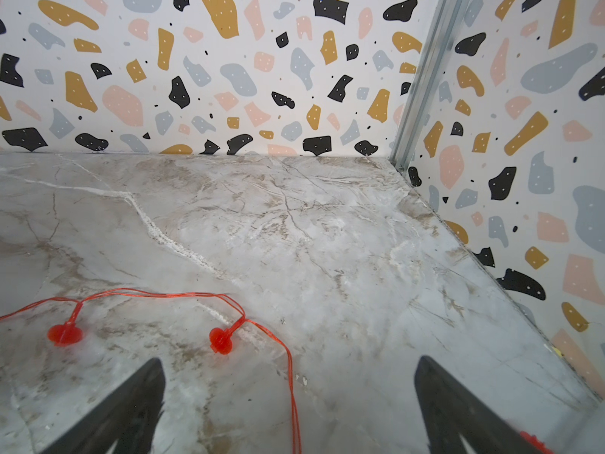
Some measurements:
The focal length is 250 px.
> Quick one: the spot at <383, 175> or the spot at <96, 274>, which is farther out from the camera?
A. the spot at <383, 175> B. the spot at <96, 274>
A
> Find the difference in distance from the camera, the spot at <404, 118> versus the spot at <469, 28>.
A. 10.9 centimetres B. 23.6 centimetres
A
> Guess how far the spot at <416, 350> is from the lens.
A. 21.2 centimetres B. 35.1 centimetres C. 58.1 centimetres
A
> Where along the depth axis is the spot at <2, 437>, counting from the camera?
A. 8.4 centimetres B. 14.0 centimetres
B
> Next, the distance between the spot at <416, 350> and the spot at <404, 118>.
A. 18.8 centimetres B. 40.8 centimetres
B
